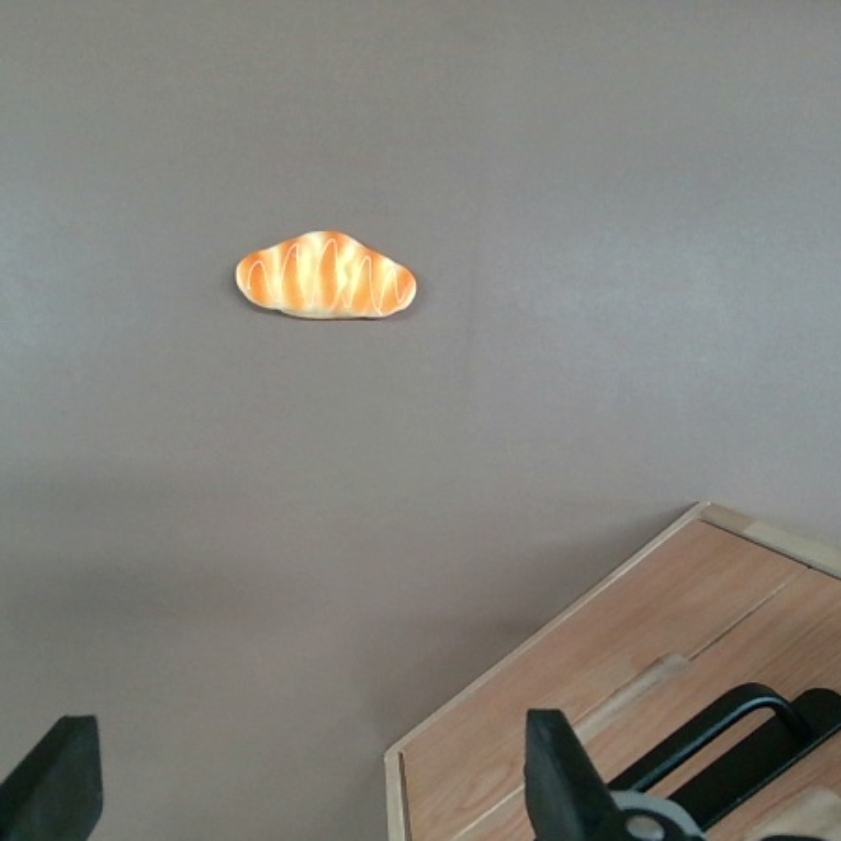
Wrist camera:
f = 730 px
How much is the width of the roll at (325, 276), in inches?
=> approximately 2.5 inches
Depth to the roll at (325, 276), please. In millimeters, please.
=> approximately 528 millimeters
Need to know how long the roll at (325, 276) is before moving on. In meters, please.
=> approximately 0.133 meters
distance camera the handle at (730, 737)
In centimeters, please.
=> approximately 36.2 centimeters
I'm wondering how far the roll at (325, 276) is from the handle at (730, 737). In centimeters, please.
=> approximately 38.3 centimeters
